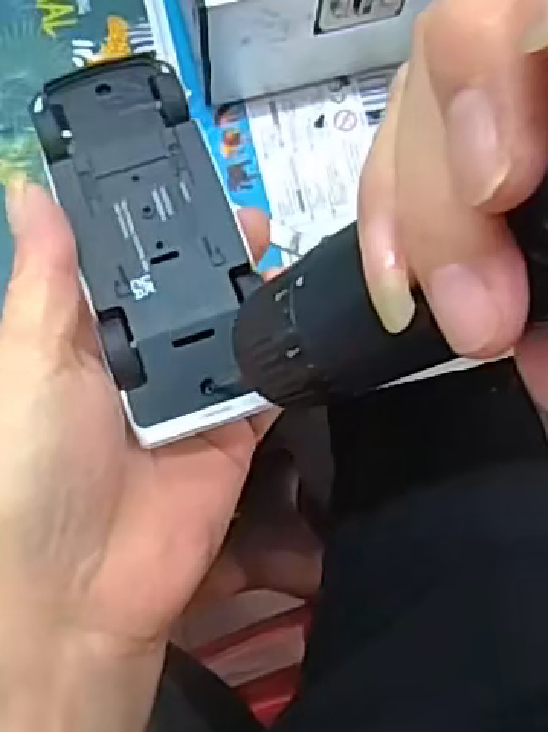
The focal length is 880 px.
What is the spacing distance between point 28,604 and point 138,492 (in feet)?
0.143

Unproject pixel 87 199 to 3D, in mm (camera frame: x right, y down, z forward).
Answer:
(-59, -52, 273)

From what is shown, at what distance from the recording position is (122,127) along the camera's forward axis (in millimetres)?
283

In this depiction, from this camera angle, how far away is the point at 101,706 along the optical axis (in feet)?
0.822

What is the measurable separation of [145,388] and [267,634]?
67.5cm

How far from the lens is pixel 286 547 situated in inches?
37.83

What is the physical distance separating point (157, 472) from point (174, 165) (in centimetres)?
9.6

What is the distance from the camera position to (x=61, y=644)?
241 mm

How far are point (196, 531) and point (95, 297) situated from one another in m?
0.076

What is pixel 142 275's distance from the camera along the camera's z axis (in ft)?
0.868

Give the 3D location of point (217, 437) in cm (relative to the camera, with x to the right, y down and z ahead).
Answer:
(-1.9, 2.3, 28.1)

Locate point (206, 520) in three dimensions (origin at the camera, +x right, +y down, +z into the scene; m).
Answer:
(-0.021, 0.047, 0.263)

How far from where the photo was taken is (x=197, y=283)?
263 millimetres

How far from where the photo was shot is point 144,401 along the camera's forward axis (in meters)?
0.259

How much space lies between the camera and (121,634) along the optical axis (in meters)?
0.245

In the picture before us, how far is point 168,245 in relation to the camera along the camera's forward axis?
0.268 m

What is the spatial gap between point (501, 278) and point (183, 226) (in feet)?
0.504

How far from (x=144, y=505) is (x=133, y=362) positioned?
0.137 feet
